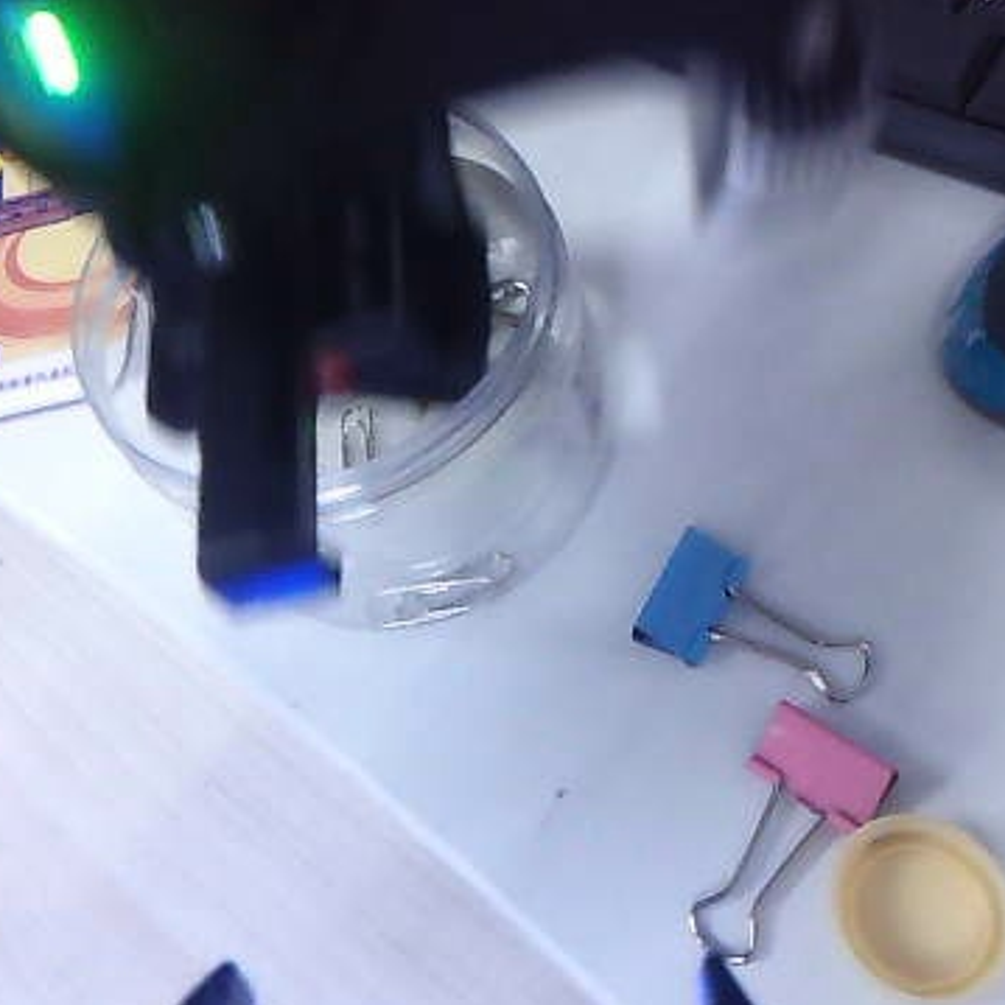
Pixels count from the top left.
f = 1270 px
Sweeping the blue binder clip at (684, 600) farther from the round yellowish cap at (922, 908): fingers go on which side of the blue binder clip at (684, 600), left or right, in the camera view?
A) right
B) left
A
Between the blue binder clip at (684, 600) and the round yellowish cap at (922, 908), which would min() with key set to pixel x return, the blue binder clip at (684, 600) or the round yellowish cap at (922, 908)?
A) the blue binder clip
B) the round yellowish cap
A
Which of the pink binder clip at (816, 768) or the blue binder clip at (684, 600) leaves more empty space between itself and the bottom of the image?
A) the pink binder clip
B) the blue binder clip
B
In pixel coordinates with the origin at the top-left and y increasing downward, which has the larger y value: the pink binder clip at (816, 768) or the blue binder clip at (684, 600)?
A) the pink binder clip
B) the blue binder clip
A
